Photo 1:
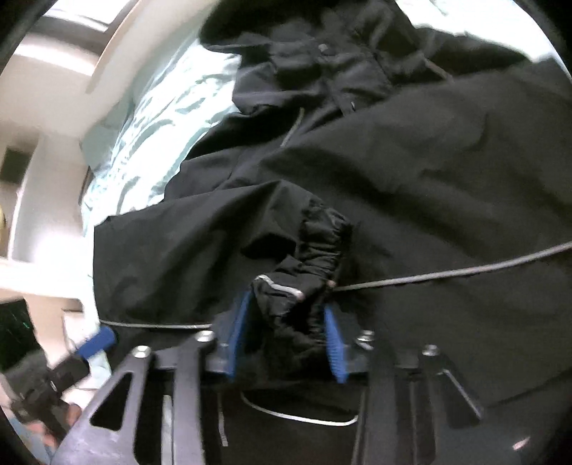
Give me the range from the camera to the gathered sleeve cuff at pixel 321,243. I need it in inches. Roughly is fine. 4 inches.
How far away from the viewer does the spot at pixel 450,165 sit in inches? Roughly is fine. Looks like 4 inches.
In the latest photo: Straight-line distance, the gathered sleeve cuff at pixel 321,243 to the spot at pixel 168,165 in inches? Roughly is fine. Roughly 11 inches in a straight line.
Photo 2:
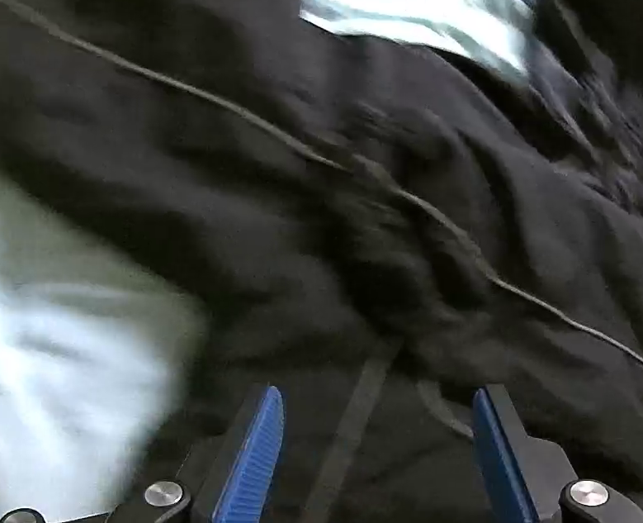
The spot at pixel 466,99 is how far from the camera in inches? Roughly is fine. It's about 12 inches away.
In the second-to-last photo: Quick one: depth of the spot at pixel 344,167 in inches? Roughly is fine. Roughly 5 inches.
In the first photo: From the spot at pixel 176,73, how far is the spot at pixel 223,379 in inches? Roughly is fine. Roughly 21 inches in a straight line.
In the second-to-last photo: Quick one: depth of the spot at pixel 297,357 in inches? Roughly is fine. 4 inches, roughly.
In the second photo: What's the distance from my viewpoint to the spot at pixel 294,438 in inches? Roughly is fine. Somewhere near 8 inches.
